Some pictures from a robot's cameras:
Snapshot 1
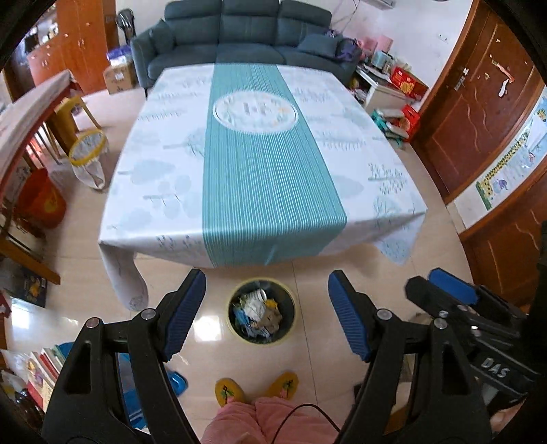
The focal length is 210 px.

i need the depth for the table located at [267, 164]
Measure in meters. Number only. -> 0.42
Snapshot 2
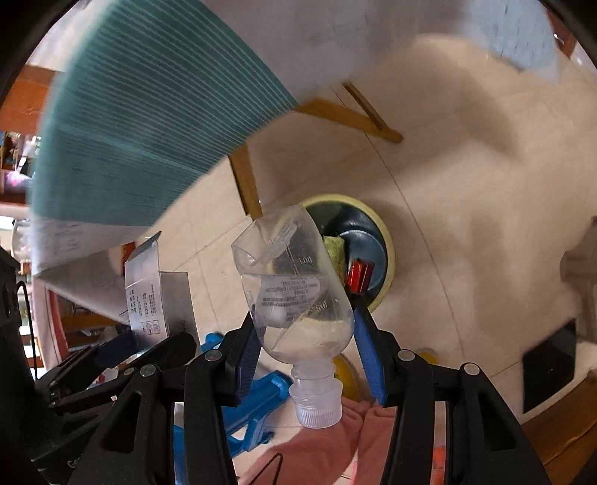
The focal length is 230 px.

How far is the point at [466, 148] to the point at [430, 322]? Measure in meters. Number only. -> 0.60
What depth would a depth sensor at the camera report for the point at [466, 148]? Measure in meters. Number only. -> 0.58
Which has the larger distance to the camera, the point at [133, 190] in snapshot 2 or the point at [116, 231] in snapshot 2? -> point at [116, 231] in snapshot 2
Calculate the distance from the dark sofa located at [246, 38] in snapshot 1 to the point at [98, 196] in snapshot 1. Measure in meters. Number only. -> 2.24
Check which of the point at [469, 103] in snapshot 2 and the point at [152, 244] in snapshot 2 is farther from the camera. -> point at [469, 103] in snapshot 2
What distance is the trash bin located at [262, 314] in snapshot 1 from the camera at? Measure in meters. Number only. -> 0.79
